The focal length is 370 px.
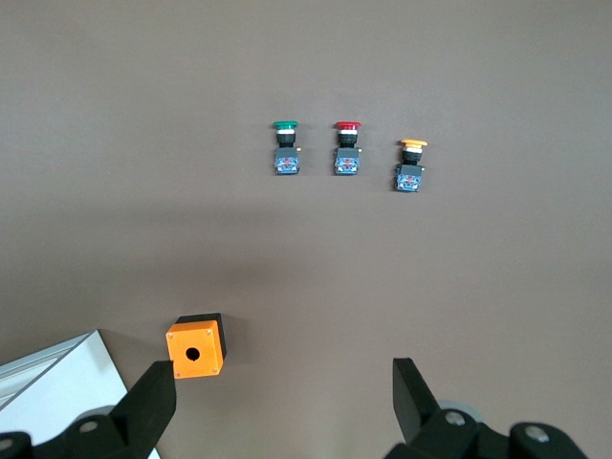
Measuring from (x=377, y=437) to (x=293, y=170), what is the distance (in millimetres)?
509

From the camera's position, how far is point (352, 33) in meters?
0.548

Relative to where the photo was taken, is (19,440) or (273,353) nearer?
(19,440)

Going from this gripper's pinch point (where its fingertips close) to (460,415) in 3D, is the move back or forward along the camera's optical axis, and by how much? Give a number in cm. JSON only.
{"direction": "back", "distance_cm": 6.0}

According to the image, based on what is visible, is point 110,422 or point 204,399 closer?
point 110,422

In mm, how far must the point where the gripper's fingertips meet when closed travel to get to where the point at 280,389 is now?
544

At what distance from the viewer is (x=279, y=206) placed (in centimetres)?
59.7

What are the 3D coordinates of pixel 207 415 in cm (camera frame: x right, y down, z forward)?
(-18.4, 33.5, 66.7)

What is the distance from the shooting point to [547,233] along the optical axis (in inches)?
23.90

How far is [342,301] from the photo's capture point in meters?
0.628

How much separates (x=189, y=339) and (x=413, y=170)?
1.417 ft

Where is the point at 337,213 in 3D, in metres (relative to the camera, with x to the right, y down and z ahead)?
(0.047, -0.028, 0.600)

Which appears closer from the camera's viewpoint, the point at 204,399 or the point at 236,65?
the point at 236,65

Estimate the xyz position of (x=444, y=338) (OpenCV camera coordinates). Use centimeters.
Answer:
(23.6, 18.6, 64.1)

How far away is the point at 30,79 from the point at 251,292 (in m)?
0.473

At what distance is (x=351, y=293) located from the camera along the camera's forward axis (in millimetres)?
625

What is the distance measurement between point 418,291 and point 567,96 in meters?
0.382

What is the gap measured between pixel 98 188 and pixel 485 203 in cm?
62.5

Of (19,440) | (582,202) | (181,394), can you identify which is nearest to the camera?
(19,440)

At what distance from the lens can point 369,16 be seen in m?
0.544

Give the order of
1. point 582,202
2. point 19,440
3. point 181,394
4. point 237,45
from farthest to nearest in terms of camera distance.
point 181,394 → point 582,202 → point 237,45 → point 19,440

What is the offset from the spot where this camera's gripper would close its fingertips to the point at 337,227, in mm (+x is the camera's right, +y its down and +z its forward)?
(58, -66, 440)

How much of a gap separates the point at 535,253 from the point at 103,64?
75.1 centimetres

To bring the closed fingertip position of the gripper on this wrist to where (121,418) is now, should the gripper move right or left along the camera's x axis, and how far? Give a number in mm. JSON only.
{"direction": "left", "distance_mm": 47}

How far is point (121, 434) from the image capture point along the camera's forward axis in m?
0.111

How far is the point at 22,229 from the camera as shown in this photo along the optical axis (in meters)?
0.602

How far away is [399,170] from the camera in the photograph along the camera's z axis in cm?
56.7
